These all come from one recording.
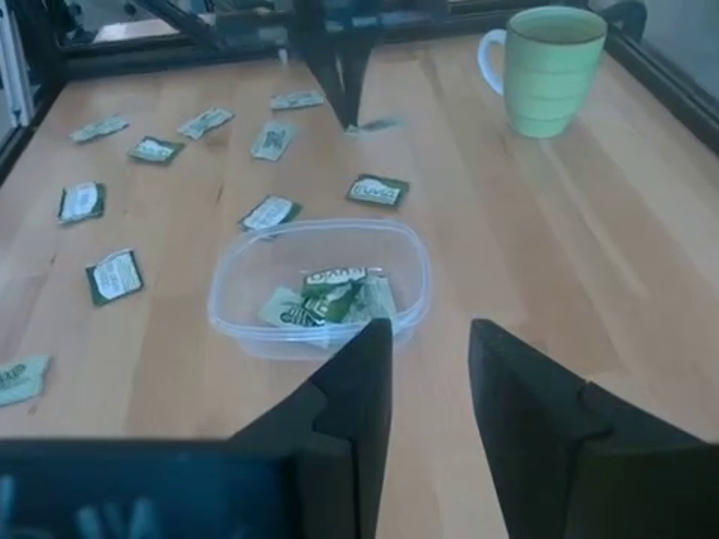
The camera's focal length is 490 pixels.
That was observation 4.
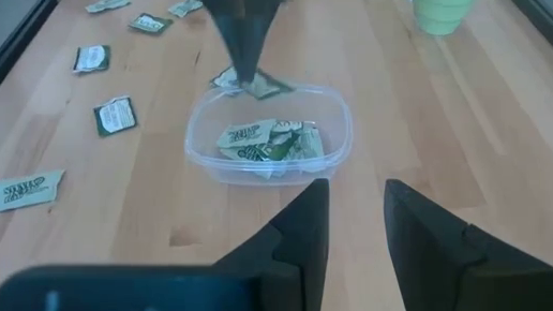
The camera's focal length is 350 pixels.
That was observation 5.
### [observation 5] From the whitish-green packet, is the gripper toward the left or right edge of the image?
right

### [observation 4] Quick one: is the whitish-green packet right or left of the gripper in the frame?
left

